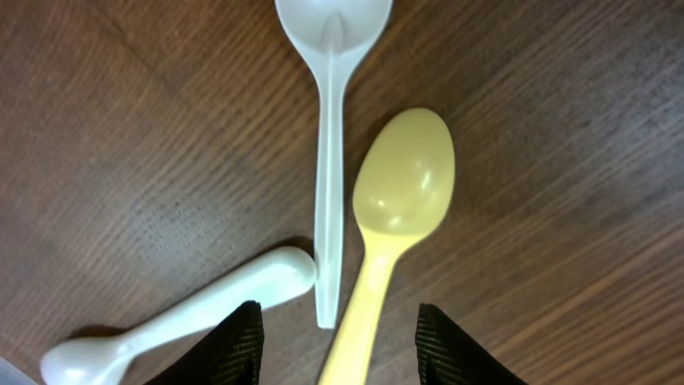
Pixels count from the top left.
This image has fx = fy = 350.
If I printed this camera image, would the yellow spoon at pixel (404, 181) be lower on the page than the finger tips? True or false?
False.
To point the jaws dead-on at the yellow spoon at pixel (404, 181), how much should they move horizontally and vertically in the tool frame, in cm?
To line the gripper up with the yellow spoon at pixel (404, 181) in its own frame, it should move 2.2cm to the right and 2.5cm up.
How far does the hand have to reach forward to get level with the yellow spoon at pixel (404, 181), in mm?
About 37mm, forward only.
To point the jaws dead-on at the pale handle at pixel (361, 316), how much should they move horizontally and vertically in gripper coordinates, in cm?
To line the gripper up with the pale handle at pixel (361, 316) in its own frame, it should move 0.9cm to the right and 3.6cm down.
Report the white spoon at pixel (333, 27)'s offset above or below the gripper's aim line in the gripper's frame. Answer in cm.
The up/down offset of the white spoon at pixel (333, 27) from the tool axis, in the end effector's frame, is 7.3cm up.
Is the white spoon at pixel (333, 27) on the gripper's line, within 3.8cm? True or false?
False.
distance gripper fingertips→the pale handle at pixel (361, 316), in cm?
Roughly 5.3cm.
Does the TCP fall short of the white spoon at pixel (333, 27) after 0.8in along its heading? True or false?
True.
